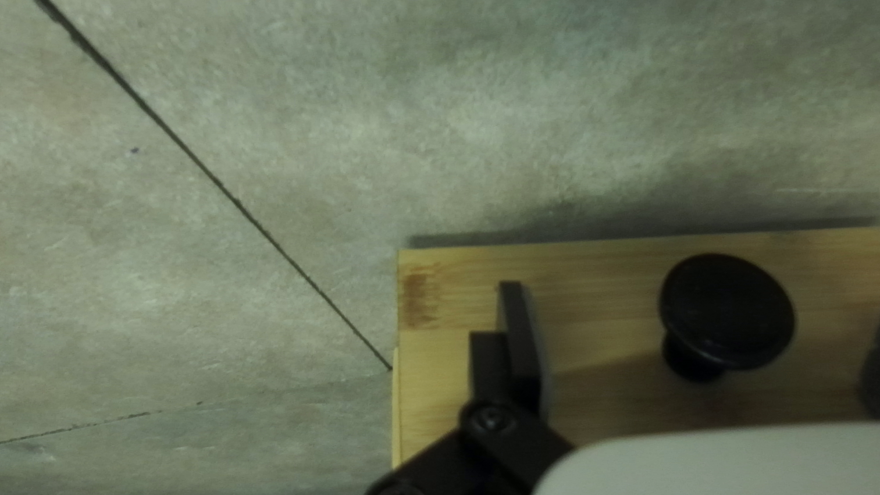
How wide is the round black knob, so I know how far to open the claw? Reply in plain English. The width across the round black knob works out to 3 cm.
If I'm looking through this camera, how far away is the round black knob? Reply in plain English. From the lens, the round black knob is about 15 cm away.
